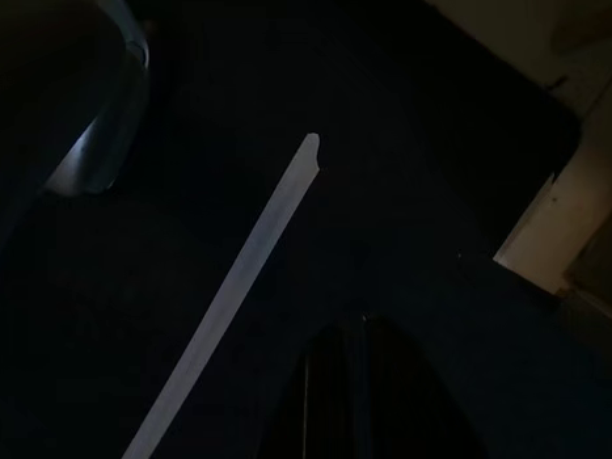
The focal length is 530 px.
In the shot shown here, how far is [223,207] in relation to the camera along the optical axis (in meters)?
0.632

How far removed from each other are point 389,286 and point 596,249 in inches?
11.07

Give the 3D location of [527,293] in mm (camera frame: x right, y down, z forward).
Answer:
(316, 92, 744)

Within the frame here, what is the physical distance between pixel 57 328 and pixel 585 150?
0.710 meters

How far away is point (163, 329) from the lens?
2.200ft

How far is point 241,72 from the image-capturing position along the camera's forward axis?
0.593 metres

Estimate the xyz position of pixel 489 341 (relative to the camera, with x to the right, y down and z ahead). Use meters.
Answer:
(0.268, 0.164, 0.760)

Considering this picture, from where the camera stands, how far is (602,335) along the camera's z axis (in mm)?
647

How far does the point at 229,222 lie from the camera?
2.098 feet

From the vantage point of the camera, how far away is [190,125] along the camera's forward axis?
23.49 inches

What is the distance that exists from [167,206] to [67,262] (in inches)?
5.34

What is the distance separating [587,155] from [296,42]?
1.340 ft

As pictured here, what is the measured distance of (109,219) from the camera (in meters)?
0.614

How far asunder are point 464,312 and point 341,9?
432mm

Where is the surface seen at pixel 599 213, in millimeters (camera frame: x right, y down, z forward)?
(401, -22, 715)

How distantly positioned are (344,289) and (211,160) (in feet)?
0.782

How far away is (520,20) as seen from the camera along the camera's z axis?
0.628 m

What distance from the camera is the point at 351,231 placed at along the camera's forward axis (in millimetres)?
668

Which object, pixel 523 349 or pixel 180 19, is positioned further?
pixel 523 349
